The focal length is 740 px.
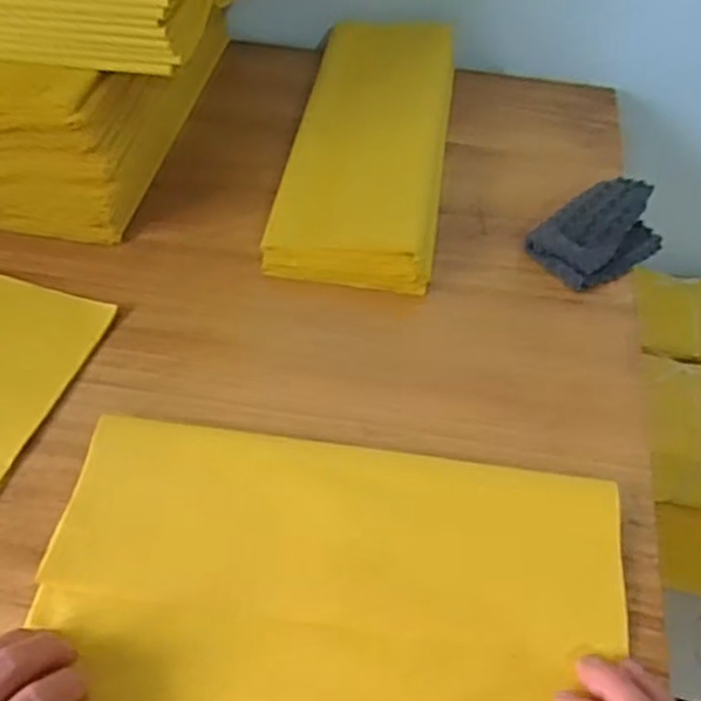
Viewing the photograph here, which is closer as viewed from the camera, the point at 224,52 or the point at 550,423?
the point at 550,423

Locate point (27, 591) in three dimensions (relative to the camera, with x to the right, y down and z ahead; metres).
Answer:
(-0.179, 0.133, 0.411)

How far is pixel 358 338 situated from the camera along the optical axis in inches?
21.28

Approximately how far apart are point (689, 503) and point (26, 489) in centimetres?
62.2

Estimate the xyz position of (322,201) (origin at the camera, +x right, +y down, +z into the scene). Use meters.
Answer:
(-0.021, -0.113, 0.563)

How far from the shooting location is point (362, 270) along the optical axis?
1.780 feet

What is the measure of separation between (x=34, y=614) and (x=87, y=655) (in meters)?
0.040

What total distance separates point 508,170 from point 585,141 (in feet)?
0.297

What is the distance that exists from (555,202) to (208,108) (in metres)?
0.334

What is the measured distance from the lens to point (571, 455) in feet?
1.539

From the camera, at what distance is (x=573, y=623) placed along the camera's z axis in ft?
1.311

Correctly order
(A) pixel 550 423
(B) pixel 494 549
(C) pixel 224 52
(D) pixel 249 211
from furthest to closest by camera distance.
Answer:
(C) pixel 224 52, (D) pixel 249 211, (A) pixel 550 423, (B) pixel 494 549

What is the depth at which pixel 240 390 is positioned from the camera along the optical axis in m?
0.506

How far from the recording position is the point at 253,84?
0.737 meters

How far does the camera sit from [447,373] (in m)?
0.517

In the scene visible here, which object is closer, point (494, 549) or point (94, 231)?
point (494, 549)

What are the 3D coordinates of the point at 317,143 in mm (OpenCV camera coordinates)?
(-27, -170, 611)

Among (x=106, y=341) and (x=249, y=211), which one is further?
(x=249, y=211)

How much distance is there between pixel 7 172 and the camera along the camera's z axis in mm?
543

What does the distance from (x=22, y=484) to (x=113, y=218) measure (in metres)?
0.219

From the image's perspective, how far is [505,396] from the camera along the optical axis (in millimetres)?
501

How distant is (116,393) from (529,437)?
27.3 cm

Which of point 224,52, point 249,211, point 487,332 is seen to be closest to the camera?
point 487,332
